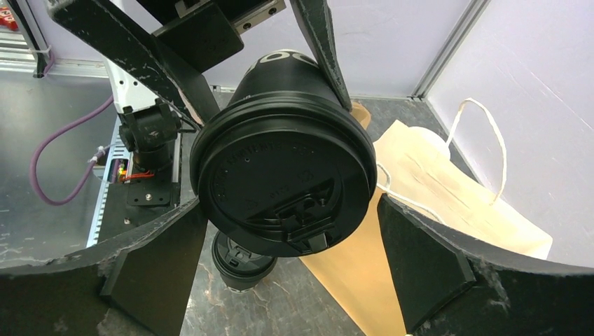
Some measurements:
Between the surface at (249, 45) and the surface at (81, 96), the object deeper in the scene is the surface at (249, 45).
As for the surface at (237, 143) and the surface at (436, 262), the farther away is the surface at (237, 143).
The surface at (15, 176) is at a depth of 0.51 meters.
